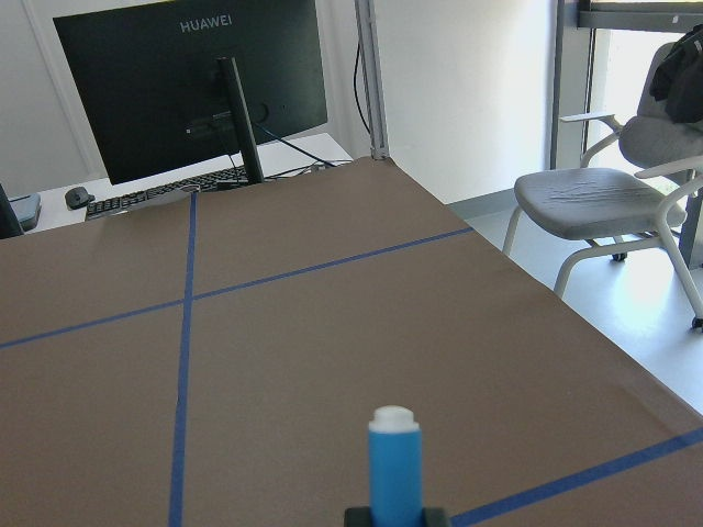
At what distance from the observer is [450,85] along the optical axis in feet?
7.677

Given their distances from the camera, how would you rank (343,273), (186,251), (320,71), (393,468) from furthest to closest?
(320,71), (186,251), (343,273), (393,468)

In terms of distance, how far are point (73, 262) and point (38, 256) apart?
0.092 m

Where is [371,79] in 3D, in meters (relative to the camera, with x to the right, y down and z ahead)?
(0.038, -0.348, 0.966)

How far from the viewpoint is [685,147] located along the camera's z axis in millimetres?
1590

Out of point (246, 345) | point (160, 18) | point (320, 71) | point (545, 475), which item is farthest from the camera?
point (320, 71)

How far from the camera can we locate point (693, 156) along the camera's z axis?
156.0cm

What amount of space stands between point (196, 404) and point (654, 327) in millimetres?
1779

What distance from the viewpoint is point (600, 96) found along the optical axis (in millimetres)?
2499

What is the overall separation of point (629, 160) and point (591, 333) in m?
1.576

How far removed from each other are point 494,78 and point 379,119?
5.298 feet

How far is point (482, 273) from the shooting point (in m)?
0.618

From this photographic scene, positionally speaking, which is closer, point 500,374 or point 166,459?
point 166,459

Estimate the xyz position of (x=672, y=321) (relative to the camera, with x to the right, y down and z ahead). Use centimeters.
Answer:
(114.1, 21.1, 179.7)

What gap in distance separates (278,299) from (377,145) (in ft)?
1.672

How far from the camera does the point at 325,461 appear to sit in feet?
1.339

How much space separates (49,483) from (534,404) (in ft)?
1.361

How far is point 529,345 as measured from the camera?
494 mm

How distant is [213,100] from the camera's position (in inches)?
42.35

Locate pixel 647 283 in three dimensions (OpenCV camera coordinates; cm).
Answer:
(117.2, 8.8, 200.6)

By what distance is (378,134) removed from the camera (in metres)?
1.020

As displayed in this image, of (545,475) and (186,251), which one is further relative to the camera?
(186,251)

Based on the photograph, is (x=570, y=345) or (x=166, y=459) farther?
(x=570, y=345)
